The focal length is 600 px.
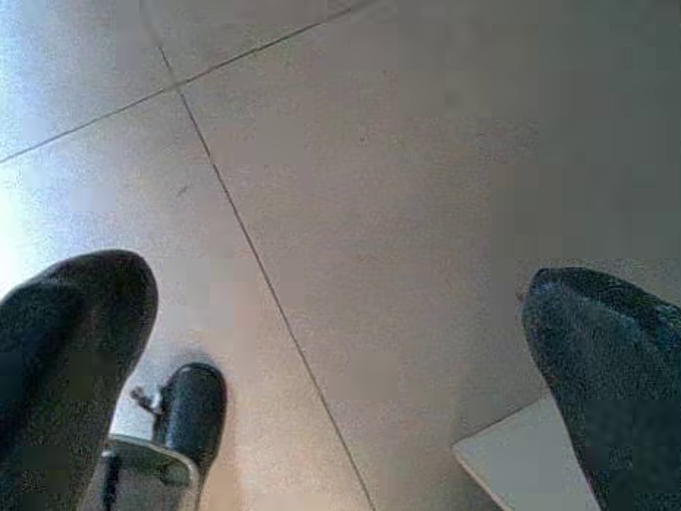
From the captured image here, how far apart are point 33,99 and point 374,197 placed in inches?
14.81

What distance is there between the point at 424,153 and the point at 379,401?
274 millimetres

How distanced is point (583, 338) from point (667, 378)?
17mm

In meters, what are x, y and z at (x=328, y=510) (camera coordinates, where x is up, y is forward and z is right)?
(-0.275, 0.656, -0.014)

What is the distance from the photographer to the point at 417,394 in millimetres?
661

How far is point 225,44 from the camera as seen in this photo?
62.0cm

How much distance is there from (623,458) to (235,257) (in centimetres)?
57.2

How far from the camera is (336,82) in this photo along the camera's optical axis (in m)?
0.637

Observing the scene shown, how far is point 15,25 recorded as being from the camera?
592mm

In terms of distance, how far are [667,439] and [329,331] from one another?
0.582 m

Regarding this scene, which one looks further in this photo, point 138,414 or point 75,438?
point 138,414

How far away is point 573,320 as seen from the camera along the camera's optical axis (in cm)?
8.8

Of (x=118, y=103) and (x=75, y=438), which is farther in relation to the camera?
(x=118, y=103)

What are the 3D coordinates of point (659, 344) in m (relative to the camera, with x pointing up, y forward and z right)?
(-0.010, 0.072, 0.037)

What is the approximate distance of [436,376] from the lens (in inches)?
26.09

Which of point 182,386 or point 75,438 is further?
point 182,386

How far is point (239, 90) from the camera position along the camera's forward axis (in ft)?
2.046

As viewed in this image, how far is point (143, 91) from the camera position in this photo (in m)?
0.611

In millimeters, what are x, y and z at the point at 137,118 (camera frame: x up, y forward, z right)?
(145, 611, -215)

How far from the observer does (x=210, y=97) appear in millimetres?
620

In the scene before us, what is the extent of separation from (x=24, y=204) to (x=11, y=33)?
0.181 metres
